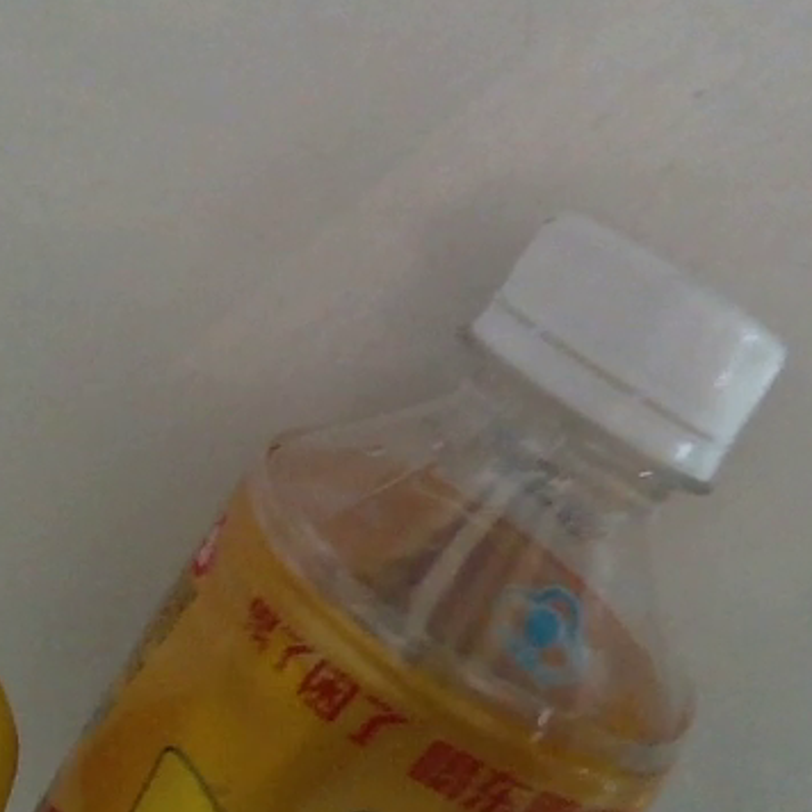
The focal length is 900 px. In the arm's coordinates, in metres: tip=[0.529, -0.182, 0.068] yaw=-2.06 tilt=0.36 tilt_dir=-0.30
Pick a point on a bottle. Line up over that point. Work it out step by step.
Bottle: at (400, 708)
Going straight down, the gripper lands at: (458, 711)
Gap right in the picture ≈ -0.005 m
Gap up in the picture ≈ 0.007 m
Picture right, in the arm's axes = (cos(yaw), sin(yaw)) = (cos(-2.06), sin(-2.06)) = (-0.470, -0.883)
Picture up, in the arm's axes = (-sin(yaw), cos(yaw)) = (0.883, -0.470)
Move = gap right × picture right + gap up × picture up = -0.005 × (-0.470, -0.883) + 0.007 × (0.883, -0.470) = (0.009, 0.001) m
New position = tip + move = (0.529, -0.182) + (0.009, 0.001) = (0.538, -0.181) m
Length of the move = √(0.009² + 0.001²) = 0.009 m
Lined up before moving (within 0.02 m)? 0.009 < 0.02, so yes
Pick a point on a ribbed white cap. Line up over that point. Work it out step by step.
Ribbed white cap: at (653, 356)
Going straight down, the gripper lands at: (458, 711)
Gap right in the picture ≈ 0.019 m
Gap up in the picture ≈ 0.036 m
Picture right, in the arm's axes = (cos(yaw), sin(yaw)) = (cos(-2.06), sin(-2.06)) = (-0.470, -0.883)
Picture up, in the arm's axes = (-sin(yaw), cos(yaw)) = (0.883, -0.470)
Move = gap right × picture right + gap up × picture up = 0.019 × (-0.470, -0.883) + 0.036 × (0.883, -0.470) = (0.023, -0.034) m
New position = tip + move = (0.529, -0.182) + (0.023, -0.034) = (0.552, -0.216) m
Length of the move = √(0.023² + (-0.034)²) = 0.041 m
Lined up before moving (within 0.02 m)? 0.041 ≥ 0.02, so no
